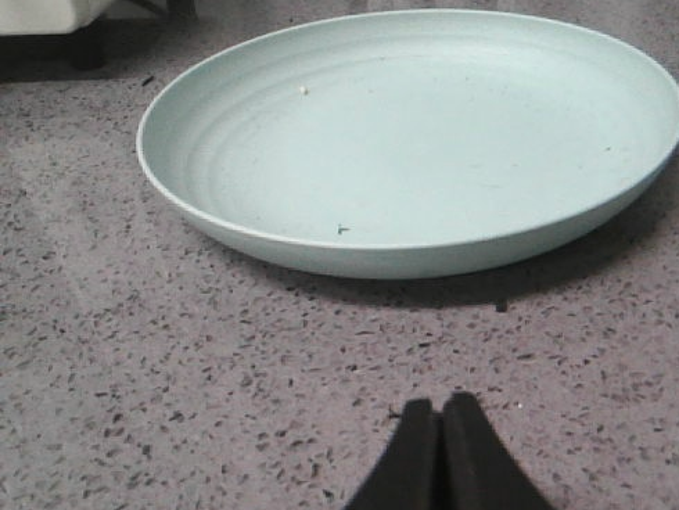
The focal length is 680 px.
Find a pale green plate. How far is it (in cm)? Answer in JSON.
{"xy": [409, 132], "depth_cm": 28.8}
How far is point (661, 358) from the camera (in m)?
0.184
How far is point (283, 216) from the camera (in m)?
0.241
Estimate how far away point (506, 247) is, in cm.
19.0
